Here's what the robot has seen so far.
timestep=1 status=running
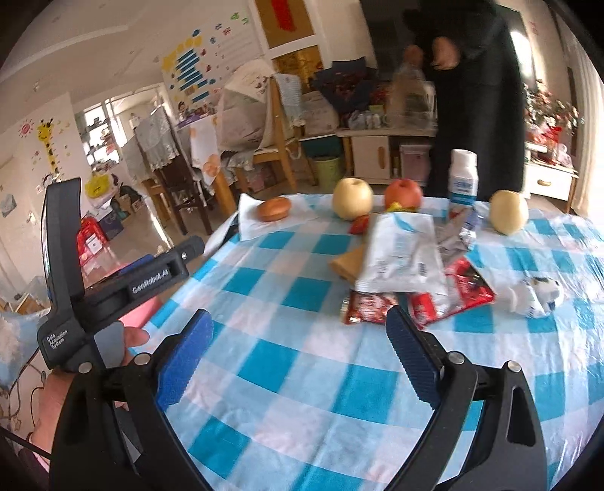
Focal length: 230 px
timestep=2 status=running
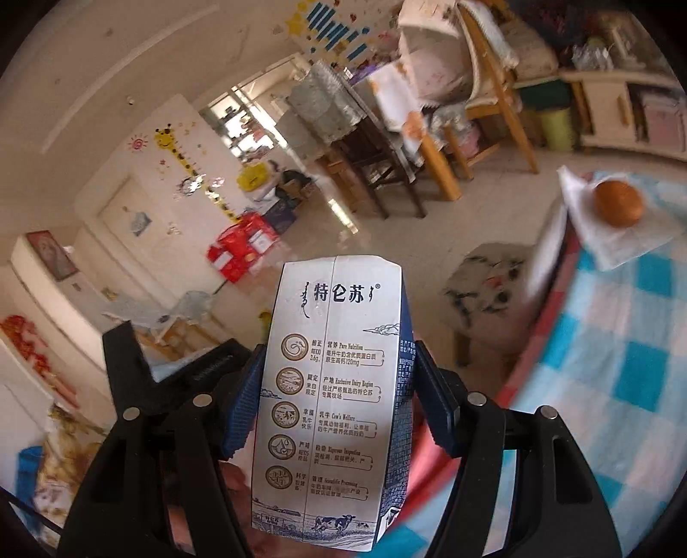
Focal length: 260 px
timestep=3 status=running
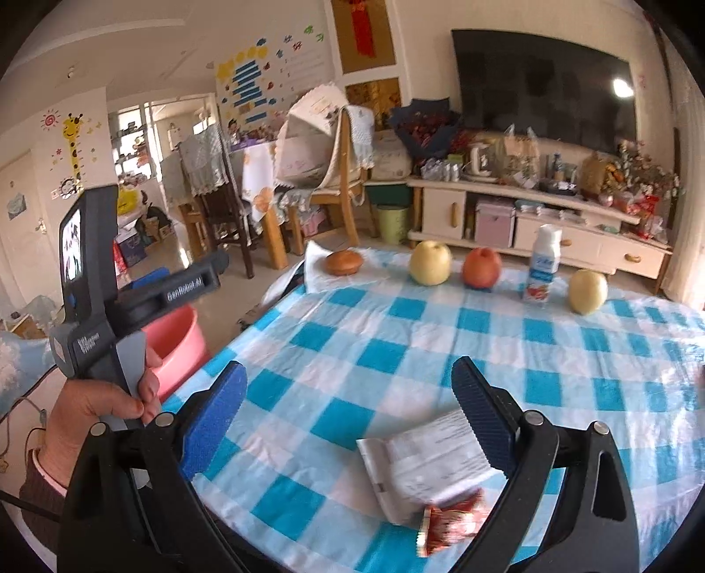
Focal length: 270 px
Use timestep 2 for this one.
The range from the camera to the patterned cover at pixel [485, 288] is 18.8 inches.
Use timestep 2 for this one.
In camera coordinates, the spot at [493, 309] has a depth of 17.1 inches.
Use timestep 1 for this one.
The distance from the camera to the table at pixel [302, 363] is 8.7 inches.
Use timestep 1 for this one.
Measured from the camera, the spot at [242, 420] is 6.9 inches away.
